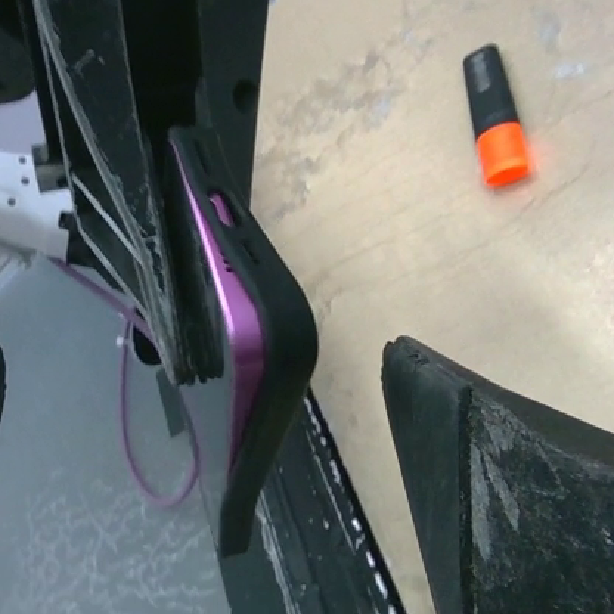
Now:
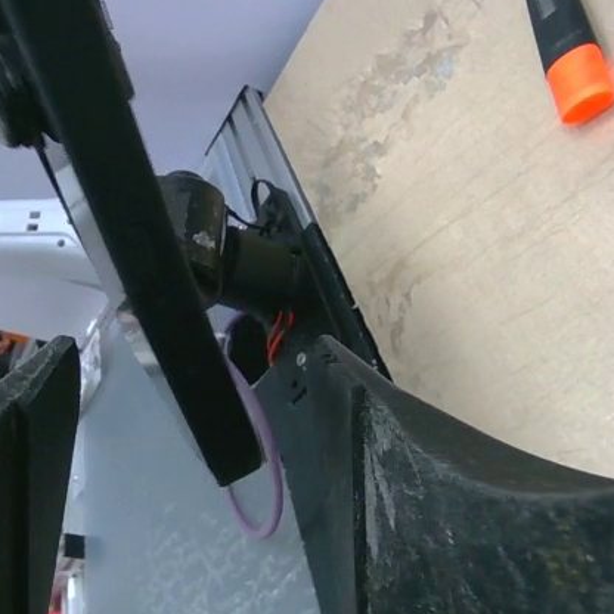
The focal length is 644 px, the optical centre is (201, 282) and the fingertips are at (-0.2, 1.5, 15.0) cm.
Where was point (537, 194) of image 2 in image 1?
[455, 236]
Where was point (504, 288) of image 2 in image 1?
[418, 311]
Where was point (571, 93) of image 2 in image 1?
[497, 161]
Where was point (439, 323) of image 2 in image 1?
[355, 332]
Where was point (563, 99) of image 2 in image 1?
[489, 164]
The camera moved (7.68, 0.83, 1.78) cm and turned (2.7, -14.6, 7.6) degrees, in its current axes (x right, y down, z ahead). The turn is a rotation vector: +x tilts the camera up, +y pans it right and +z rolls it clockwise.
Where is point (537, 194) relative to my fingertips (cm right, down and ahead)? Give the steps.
Match in image 1: (455, 236)
Lens distortion: small
Without the rotation = (455, 236) rotated by (-2.7, 14.6, -7.6) degrees = (661, 212)
Disparity in x = 661 − 537 = 124 px
Pixels from centre = 661 − 201 = 460 px
Depth = (focal length × move right − pixels from centre × move ahead) ÷ disparity = (644 × 7.68 − 460 × 1.78) ÷ 124 = (4945.92 − 818.8) ÷ 124 = 4127.12 ÷ 124 = 33.3 cm
Right of the camera ≈ 17.6 cm
Down from the camera ≈ -4.6 cm
Offset = (right, down, depth) − fingertips = (17.6, -4.6, 33.3) − (-0.2, 1.5, 15.0) = (17.8, -6.1, 18.3) cm
Would the fingertips close on that exact spot? no
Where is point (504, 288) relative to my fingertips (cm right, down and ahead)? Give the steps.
Match in image 1: (418, 311)
Lens distortion: small
Without the rotation = (418, 311) rotated by (-2.7, 14.6, -7.6) degrees = (628, 303)
Disparity in x = 628 − 504 = 124 px
Pixels from centre = 628 − 201 = 427 px
Depth = (focal length × move right − pixels from centre × move ahead) ÷ disparity = (644 × 7.68 − 427 × 1.78) ÷ 124 = (4945.92 − 760.06) ÷ 124 = 4185.86 ÷ 124 = 33.8 cm
Right of the camera = (x − centre x) × depth ÷ focal length = (504 − 201) × 33.8 ÷ 644 = 15.9 cm
Down from the camera = (y − centre y) × depth ÷ focal length = (288 − 282) × 33.8 ÷ 644 = 0.3 cm
Offset = (right, down, depth) − fingertips = (15.9, 0.3, 33.8) − (-0.2, 1.5, 15.0) = (16.1, -1.2, 18.8) cm
Would the fingertips close on that exact spot? no
